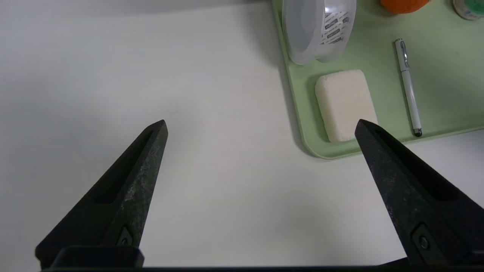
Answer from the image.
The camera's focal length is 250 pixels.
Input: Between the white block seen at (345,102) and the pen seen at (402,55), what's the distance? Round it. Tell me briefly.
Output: ~13 centimeters
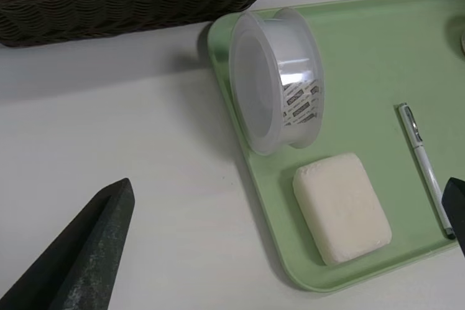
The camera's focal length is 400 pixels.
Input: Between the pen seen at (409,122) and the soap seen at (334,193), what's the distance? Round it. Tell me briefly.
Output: ~13 centimeters
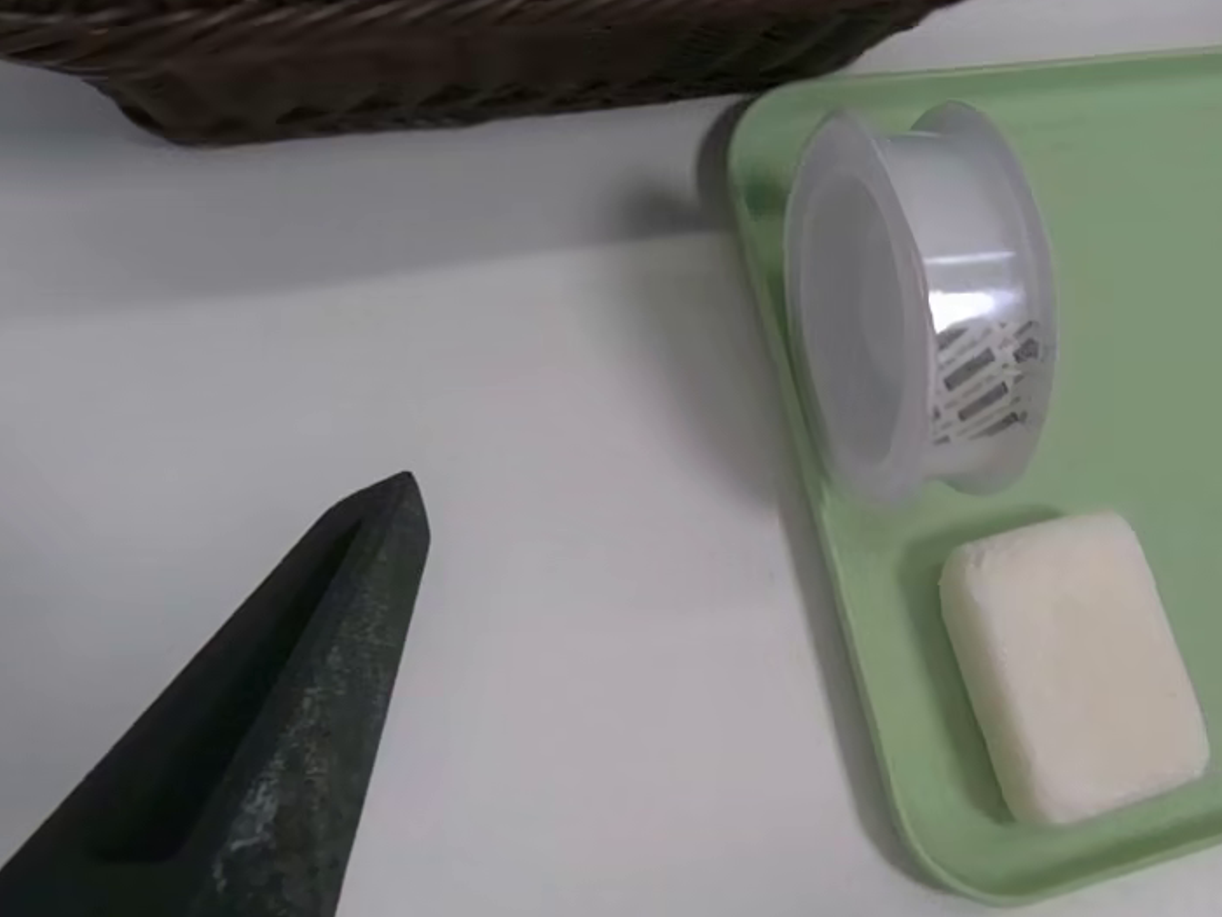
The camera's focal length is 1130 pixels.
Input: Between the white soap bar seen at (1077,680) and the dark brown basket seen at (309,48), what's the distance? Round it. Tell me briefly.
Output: ~26 centimeters
